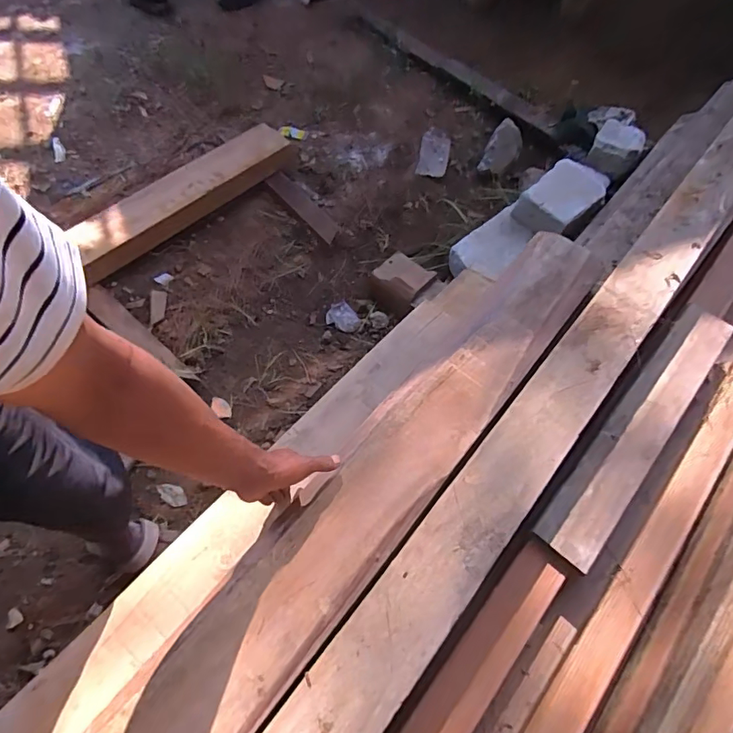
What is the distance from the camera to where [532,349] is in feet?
2.55

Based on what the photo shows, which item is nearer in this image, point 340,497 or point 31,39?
point 340,497

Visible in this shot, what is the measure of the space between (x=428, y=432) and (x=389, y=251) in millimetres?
798

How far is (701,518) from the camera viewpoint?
2.612 ft

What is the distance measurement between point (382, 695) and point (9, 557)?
88.0 cm

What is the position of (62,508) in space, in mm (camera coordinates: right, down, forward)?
(-386, 180, 618)

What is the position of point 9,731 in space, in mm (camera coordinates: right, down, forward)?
(-430, 439, 586)

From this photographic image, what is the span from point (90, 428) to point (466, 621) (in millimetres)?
539

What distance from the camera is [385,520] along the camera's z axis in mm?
651

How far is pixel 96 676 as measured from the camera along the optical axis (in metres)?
0.62

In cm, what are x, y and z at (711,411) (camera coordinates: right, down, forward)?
(62.8, 8.1, 88.6)

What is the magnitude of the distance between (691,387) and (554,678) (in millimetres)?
510

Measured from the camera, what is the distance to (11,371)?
270 mm

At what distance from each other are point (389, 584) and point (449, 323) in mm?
459

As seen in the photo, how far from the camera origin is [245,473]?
0.56m

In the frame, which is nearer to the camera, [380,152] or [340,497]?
[340,497]

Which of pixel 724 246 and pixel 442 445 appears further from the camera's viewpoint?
pixel 724 246

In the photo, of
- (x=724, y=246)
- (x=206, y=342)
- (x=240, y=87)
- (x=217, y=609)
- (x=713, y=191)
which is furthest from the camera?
(x=240, y=87)

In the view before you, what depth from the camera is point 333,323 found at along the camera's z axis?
1.31 m

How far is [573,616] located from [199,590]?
1.749 feet

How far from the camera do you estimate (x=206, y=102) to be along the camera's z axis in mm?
1729

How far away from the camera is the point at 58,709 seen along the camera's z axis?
60.6cm

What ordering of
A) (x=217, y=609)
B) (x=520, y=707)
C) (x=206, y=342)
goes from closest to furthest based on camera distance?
(x=217, y=609), (x=520, y=707), (x=206, y=342)
